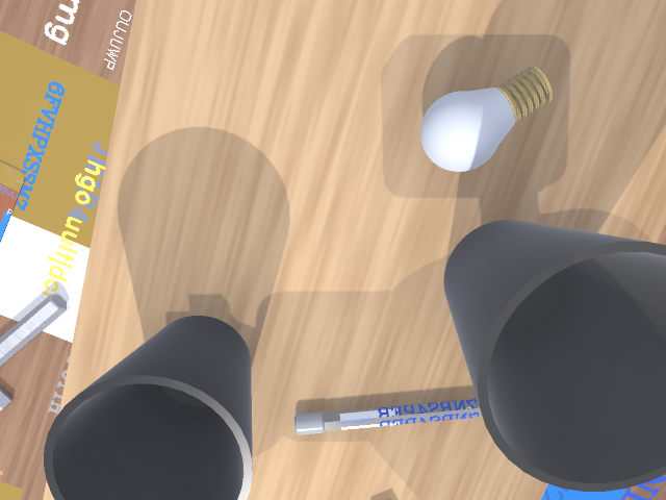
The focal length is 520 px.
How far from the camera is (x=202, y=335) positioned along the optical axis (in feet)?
0.711

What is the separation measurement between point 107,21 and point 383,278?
16.1 cm

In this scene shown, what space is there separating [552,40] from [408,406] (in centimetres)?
17.7

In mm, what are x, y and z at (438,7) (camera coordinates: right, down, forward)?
(44, -100, 215)

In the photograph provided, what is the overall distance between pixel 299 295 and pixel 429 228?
0.222ft

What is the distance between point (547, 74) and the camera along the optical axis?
0.223 metres

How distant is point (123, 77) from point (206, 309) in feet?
0.354

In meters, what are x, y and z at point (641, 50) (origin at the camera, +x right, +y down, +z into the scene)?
(0.131, -0.085, 0.222)

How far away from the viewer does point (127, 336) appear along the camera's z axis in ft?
0.812

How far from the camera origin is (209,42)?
8.52 inches

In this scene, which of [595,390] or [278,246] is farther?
[278,246]

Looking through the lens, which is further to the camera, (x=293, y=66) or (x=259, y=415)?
(x=259, y=415)

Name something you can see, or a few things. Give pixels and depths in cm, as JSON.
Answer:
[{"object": "hex key", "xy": [28, 332], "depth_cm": 23.7}, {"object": "pencil", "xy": [385, 416], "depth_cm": 25.1}, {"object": "cup", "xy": [160, 422], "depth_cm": 23.5}, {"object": "bulb", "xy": [480, 120], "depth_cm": 19.7}]

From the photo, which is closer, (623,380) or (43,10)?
(623,380)

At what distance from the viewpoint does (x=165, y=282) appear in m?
0.241

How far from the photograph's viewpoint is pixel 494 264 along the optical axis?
17.9 cm

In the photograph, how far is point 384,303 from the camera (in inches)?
9.71

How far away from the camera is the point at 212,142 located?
0.226 meters
